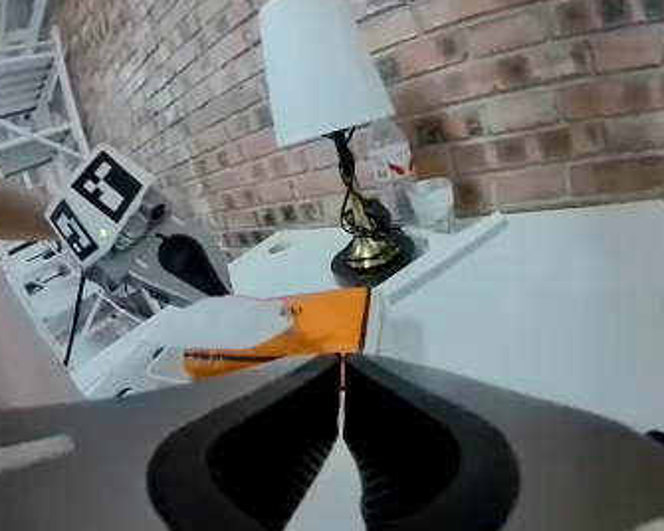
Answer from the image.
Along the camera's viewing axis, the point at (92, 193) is 0.218 m out.
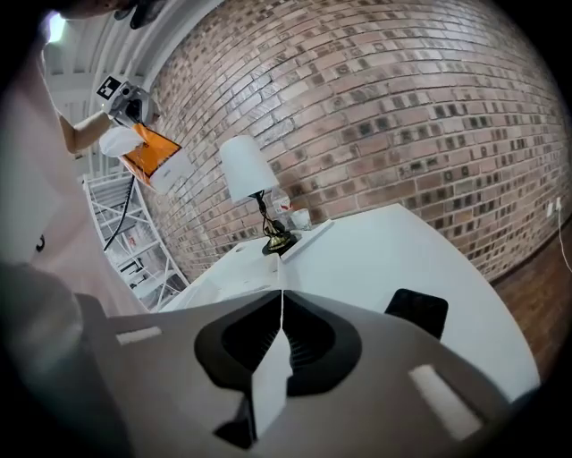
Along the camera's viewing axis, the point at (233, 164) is 0.424 m out.
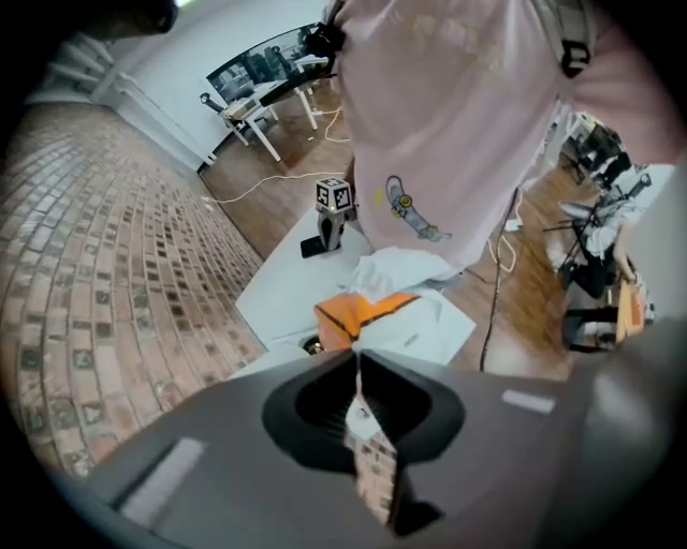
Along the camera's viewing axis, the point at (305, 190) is 1.763 m out.
